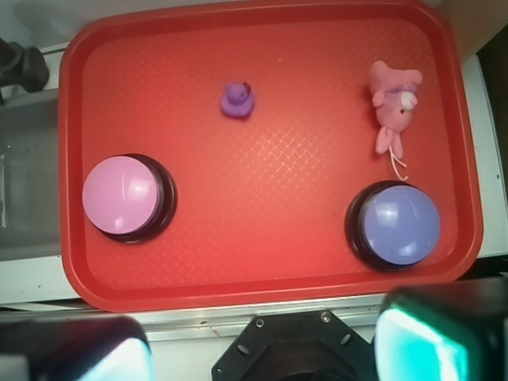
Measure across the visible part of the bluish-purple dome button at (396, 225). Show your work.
Physical size ≈ 8.5 cm
Endpoints: (345, 225), (440, 225)
Size in pixels = 440 - 345 = 95 px
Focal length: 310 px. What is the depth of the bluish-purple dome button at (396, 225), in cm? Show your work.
Depth = focal length · physical size / size in pixels = 310 · 8.5 / 95 = 27.7 cm
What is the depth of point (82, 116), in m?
0.31
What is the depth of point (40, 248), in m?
0.30
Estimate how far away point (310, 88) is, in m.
0.31
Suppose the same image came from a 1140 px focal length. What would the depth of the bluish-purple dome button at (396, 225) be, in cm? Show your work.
Depth = focal length · physical size / size in pixels = 1140 · 8.5 / 95 = 102.0 cm
